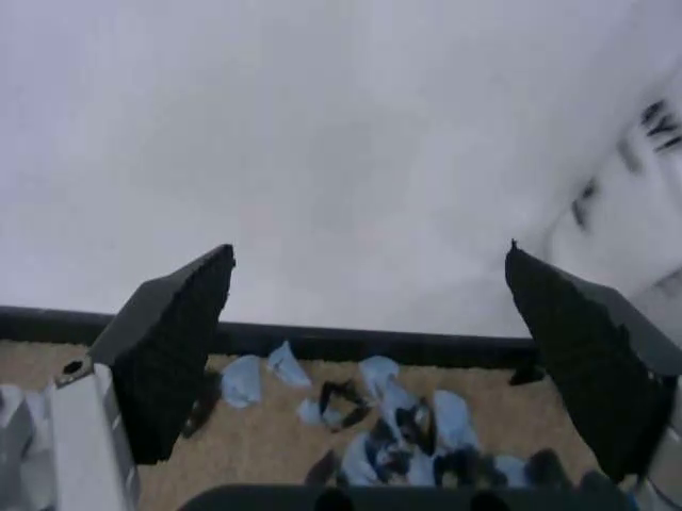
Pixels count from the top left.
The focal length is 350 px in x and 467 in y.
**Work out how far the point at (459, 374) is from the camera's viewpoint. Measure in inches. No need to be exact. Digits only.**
19

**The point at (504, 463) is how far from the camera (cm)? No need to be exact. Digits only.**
43

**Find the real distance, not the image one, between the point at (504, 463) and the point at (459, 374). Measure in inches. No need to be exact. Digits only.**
4

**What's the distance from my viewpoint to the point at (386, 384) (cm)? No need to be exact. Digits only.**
46

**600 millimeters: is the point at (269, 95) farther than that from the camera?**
No

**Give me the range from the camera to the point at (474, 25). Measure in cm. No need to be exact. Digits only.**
25

